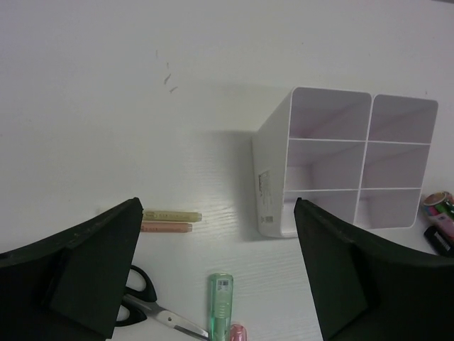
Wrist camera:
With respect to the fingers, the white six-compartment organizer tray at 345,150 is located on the right.
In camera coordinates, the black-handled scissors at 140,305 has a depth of 30.7 cm.
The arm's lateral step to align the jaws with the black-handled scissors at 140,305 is 9.2 cm to the left.
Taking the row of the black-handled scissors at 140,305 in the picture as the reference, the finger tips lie above it.
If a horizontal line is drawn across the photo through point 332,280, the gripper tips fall above it.
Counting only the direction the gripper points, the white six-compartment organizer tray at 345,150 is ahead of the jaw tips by 15.0 cm.
